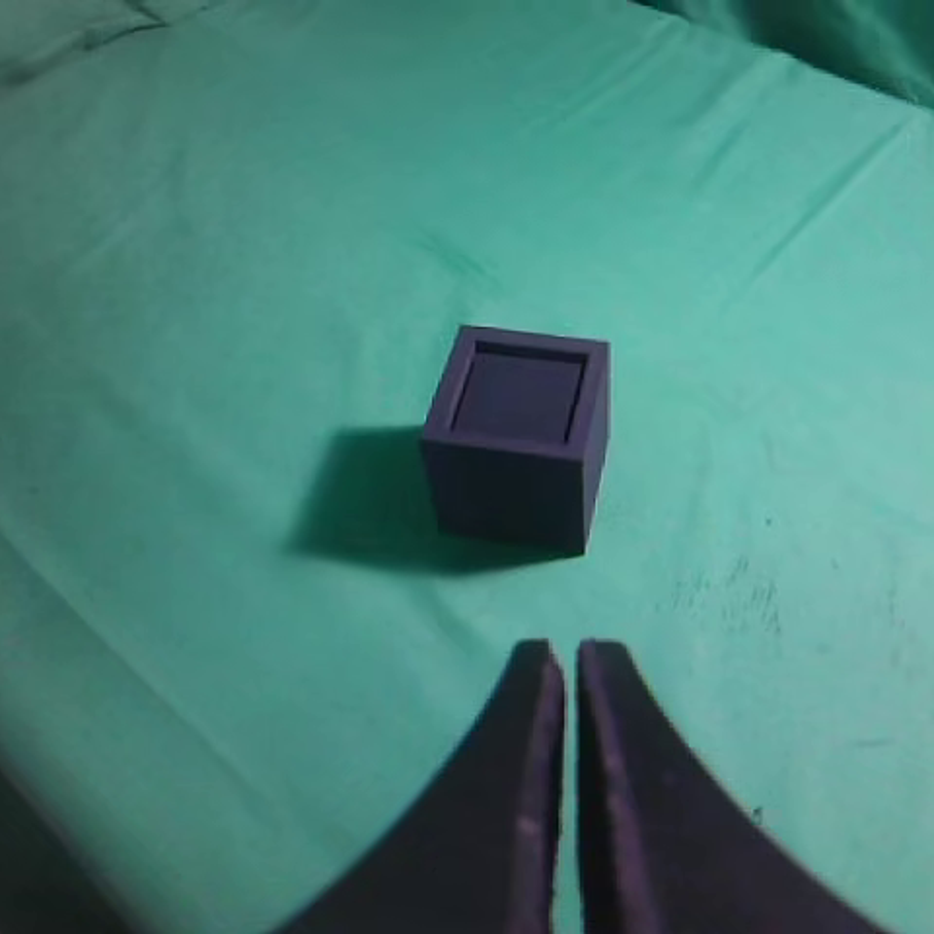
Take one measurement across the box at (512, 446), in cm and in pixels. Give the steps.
True size ~ 11.1 cm
Opposite edges: (497, 540), (532, 334)
Size in the image = sqrt((532 - 497)**2 + (540 - 334)**2) = 209 px
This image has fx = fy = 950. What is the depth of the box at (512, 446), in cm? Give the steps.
Distance from the camera = focal length * true size / size in the image = 950 * 11.1 / 209 = 50.5 cm
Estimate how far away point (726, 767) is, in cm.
43.7
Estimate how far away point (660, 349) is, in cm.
61.4
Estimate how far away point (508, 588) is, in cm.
50.0
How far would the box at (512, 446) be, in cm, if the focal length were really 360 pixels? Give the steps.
Distance from the camera = focal length * true size / size in the image = 360 * 11.1 / 209 = 19.1 cm
